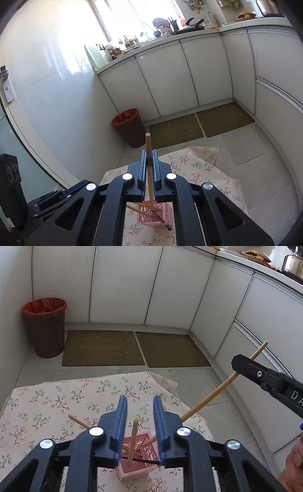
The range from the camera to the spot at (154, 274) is 92.1 cm.
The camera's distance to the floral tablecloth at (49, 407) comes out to 36.6 cm.
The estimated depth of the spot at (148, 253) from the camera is 81.1 cm.
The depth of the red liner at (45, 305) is 77.7 cm.
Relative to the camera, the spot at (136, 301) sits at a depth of 103.8 cm.
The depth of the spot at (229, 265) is 80.8 cm.
